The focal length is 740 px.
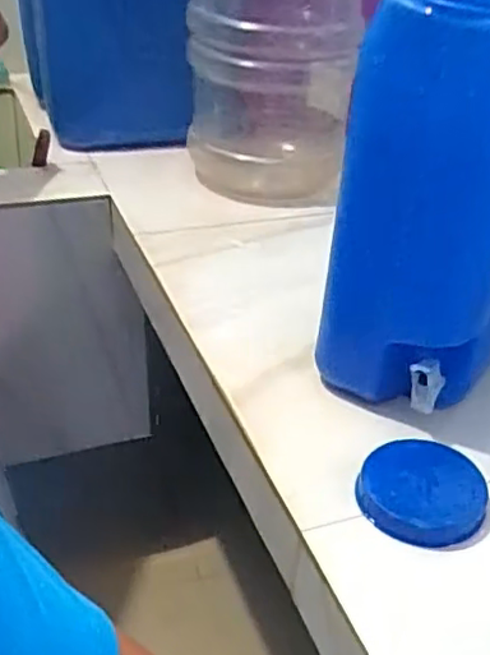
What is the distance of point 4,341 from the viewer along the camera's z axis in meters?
1.269

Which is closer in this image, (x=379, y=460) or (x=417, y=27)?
(x=417, y=27)

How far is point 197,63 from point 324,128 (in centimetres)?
21.9

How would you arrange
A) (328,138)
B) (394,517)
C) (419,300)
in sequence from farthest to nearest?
(328,138) > (419,300) > (394,517)

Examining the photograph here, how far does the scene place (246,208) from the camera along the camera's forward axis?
4.009ft

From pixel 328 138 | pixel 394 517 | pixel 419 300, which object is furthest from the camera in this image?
pixel 328 138

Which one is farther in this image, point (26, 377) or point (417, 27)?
point (26, 377)

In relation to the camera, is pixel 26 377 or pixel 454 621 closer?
pixel 454 621

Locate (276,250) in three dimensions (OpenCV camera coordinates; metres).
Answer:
(0.049, -0.110, 1.150)

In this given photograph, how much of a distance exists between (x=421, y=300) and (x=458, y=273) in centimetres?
4.4

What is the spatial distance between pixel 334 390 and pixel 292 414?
63 millimetres

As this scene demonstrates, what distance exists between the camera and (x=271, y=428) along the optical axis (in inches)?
30.66

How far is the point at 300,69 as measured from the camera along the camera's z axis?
1.143m

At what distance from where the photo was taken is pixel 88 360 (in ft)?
4.253

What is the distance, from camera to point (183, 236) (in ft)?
3.626

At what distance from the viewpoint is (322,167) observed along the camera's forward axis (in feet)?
4.238

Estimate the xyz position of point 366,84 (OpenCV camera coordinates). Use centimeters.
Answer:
(10.5, -20.2, 66.7)

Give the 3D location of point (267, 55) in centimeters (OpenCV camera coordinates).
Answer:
(3.4, -37.6, 112.0)

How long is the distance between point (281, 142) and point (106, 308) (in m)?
0.403

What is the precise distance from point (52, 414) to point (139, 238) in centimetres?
42.7

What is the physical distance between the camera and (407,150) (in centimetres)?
67.9

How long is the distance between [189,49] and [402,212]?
59.8 centimetres

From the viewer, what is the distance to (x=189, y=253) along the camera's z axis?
108.6 centimetres
